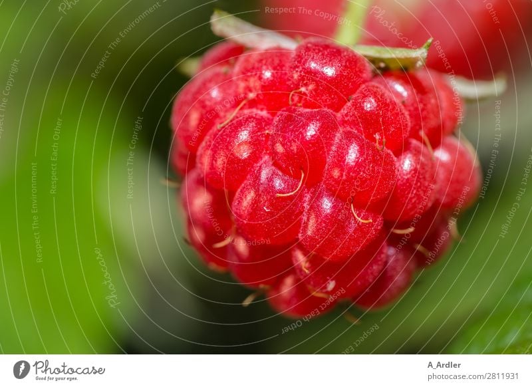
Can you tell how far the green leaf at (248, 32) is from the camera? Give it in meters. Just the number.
0.053
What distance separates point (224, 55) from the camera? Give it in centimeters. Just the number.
5.3
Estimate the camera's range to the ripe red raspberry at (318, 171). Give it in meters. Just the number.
0.047
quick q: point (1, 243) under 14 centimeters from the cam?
yes
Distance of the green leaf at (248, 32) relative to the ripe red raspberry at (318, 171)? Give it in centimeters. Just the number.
1.2
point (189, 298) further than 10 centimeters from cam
no
